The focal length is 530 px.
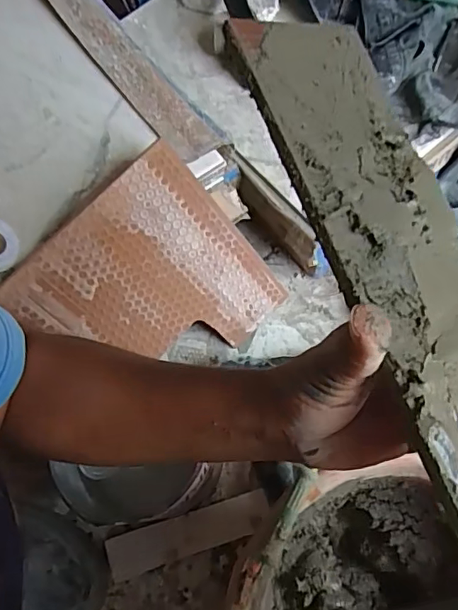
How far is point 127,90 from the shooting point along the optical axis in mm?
633

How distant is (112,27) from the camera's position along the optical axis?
66.8 cm

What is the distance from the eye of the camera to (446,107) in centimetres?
59.7

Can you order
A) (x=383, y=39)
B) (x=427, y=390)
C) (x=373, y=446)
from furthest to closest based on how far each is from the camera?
1. (x=383, y=39)
2. (x=373, y=446)
3. (x=427, y=390)

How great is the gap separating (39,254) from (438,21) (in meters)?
0.529

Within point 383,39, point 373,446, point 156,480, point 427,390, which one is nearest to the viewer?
point 427,390

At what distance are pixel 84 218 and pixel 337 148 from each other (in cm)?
35.9

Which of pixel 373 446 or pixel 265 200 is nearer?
pixel 373 446

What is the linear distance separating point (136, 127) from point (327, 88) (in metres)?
0.390

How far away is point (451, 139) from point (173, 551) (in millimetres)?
575

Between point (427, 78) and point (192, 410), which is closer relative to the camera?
point (192, 410)

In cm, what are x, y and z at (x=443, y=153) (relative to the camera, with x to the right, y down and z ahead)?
(26.4, -18.5, 65.4)

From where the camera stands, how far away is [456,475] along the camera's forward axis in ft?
0.729

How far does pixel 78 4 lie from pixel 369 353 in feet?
2.145

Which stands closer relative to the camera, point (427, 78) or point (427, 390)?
point (427, 390)

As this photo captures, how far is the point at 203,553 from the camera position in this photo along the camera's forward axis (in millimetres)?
580

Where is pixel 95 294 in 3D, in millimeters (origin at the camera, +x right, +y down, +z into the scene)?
(-144, -11, 577)

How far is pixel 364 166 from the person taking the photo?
0.257 meters

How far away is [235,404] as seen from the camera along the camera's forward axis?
0.304 metres

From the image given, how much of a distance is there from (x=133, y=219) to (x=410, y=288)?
38.3 cm

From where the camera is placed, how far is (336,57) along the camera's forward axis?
0.924ft

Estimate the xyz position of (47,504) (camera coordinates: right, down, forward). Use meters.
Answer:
(-0.215, 0.236, 0.617)

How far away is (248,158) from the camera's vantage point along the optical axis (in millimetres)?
639
